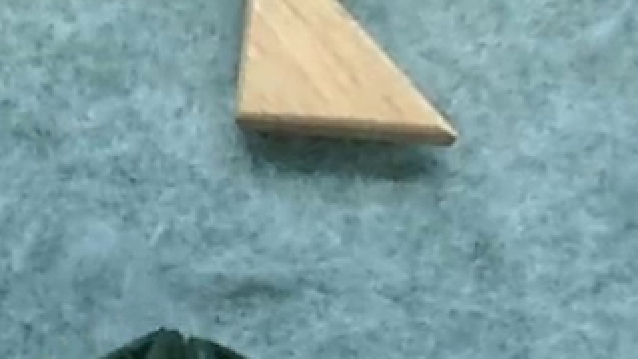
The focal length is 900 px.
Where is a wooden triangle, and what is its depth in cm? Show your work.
Position in the image: (319, 76)
Edge pixels: (252, 126), (362, 25)
Size in pixels = sqrt((362 - 252)**2 + (126 - 25)**2) = 149 px
Real size ~ 2.4 cm
Distance = focal length * real size / size in pixels = 900 * 2.4 / 149 = 14.5 cm
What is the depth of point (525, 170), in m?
0.150
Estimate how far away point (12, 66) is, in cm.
15.5
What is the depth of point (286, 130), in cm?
14.7
